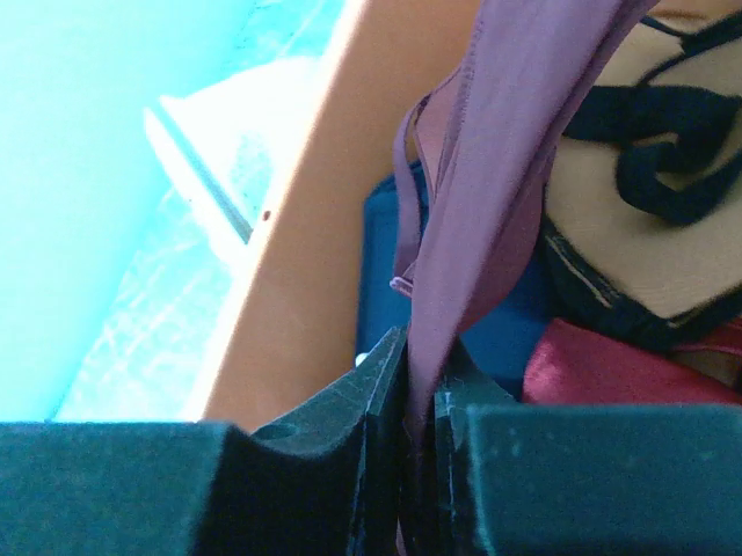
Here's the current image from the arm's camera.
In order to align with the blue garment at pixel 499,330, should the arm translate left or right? right
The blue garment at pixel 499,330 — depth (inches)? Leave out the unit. 8
